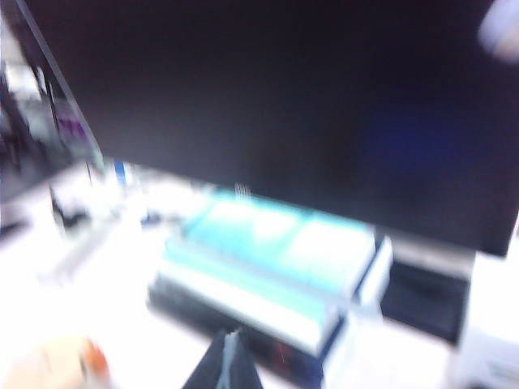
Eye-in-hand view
How close are the fingertips to the monitor seen at x=285, y=97, distance-wise? Answer in centimetres. -> Roughly 25.3 cm.
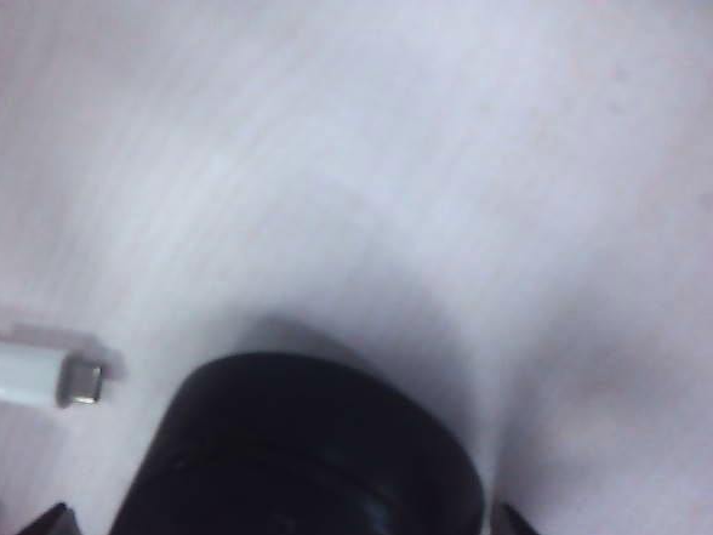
How close are the fingertips to the black mouse seen at x=295, y=478, distance-wise? Answer in centimetres. -> Roughly 2.0 cm.
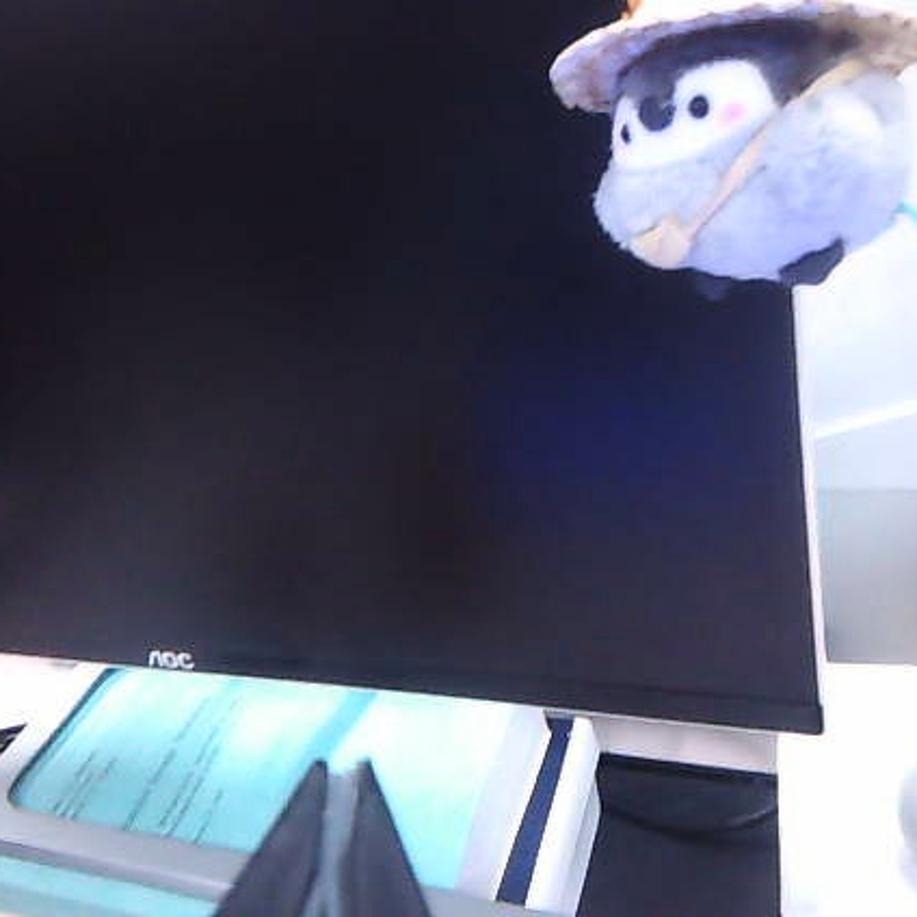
How close are the fingertips to the plush penguin seen at x=745, y=107, distance-wise? Answer in centimetres. -> Roughly 13.9 cm.
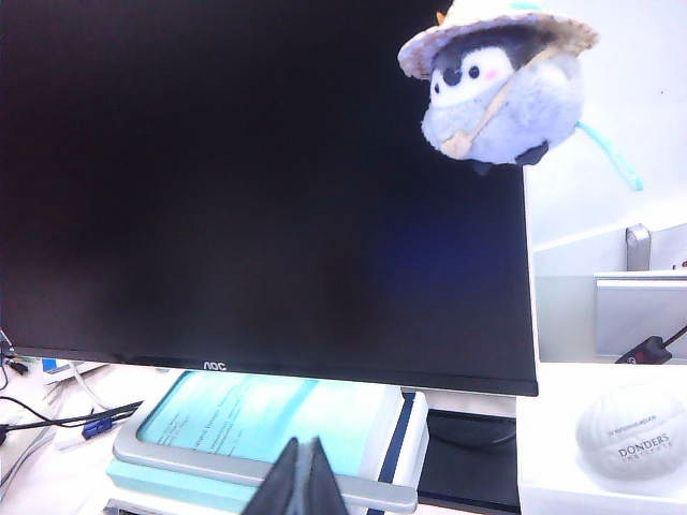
How close are the fingertips to the monitor seen at x=259, y=181, distance-wise? Answer in centimetres. -> Roughly 23.0 cm.
